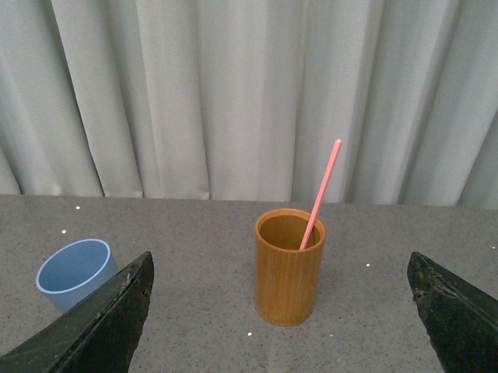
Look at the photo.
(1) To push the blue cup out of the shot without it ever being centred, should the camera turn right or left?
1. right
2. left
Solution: 1
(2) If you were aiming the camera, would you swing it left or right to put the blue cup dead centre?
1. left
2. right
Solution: 1
